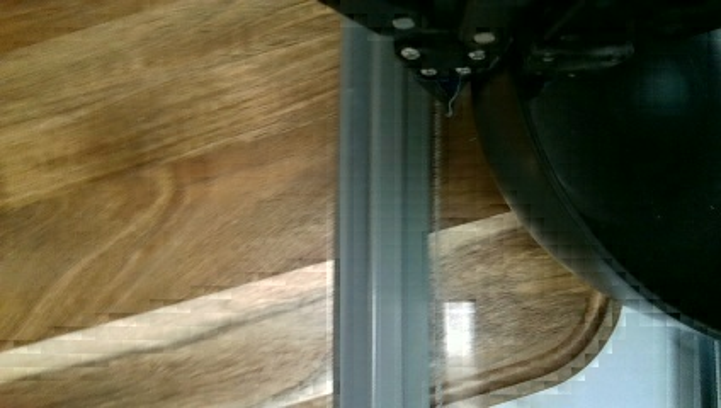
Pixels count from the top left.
<question>What's the range from the camera to the spot at pixel <524, 317> in mm?</question>
<answer>The spot at pixel <524, 317> sits about 259 mm away.</answer>
<question>Please estimate how far the spot at pixel <274, 24> lies from the spot at pixel <92, 60>. Answer in mm.</question>
<answer>Just about 103 mm.</answer>
<question>Where along the depth axis is the spot at pixel <607, 383>, counting from the camera in mm?</question>
<answer>Looks like 270 mm.</answer>
<question>For this image, determine the depth of the spot at pixel <274, 24>. Answer in mm.</question>
<answer>286 mm from the camera.</answer>
<question>Work out how far the spot at pixel <164, 243> is from the camera's viewpoint. Answer in mm.</question>
<answer>Roughly 277 mm from the viewpoint.</answer>
<question>What depth does the camera see the spot at pixel <11, 347> at in mm?</question>
<answer>276 mm from the camera.</answer>
<question>From the camera's point of view, is the spot at pixel <28, 21> more than 600 mm away? Yes or no?</question>
<answer>No.</answer>
<question>Compute the depth of the spot at pixel <92, 60> in camera coordinates. Answer in mm.</question>
<answer>292 mm.</answer>
